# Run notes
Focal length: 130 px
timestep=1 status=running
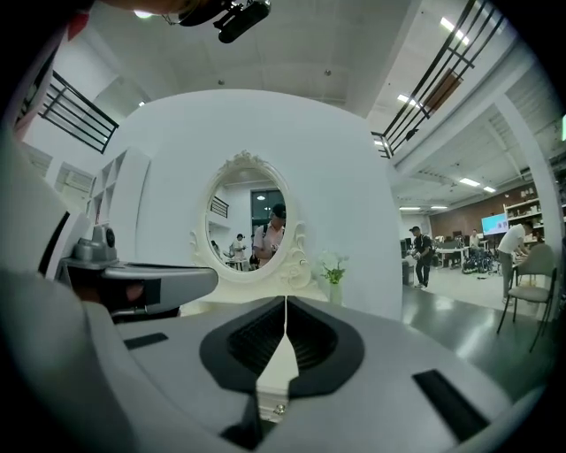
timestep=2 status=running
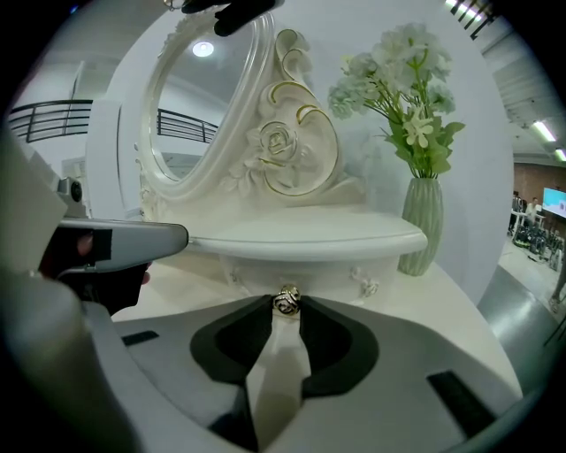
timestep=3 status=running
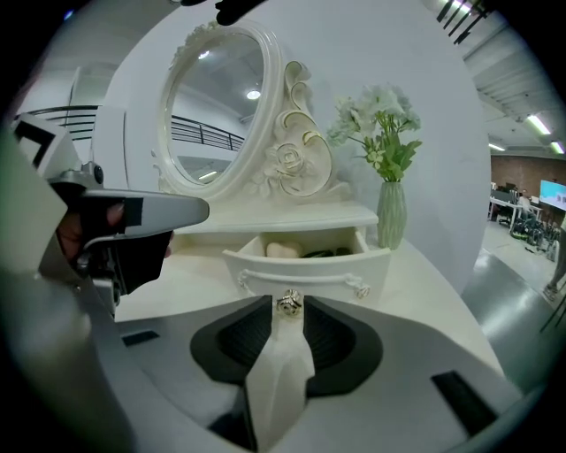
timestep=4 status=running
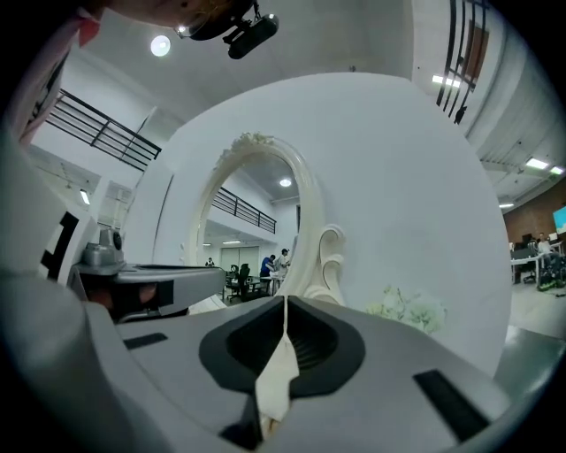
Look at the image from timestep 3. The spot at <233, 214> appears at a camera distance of fourteen inches.
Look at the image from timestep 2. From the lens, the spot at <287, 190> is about eight inches away.
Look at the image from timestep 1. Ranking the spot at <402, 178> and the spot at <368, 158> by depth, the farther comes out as the spot at <402, 178>.
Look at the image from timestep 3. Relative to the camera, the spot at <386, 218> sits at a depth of eight inches.
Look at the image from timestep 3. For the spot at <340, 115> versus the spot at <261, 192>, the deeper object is the spot at <261, 192>.
